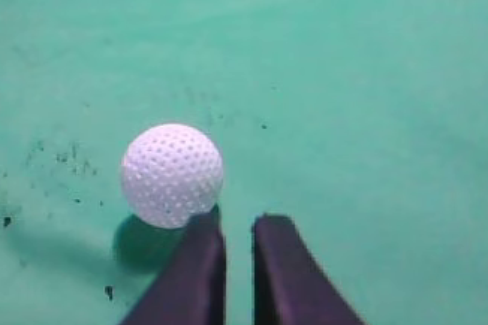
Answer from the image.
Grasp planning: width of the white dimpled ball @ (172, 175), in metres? 0.04 m
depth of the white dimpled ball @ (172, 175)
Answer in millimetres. 265 mm
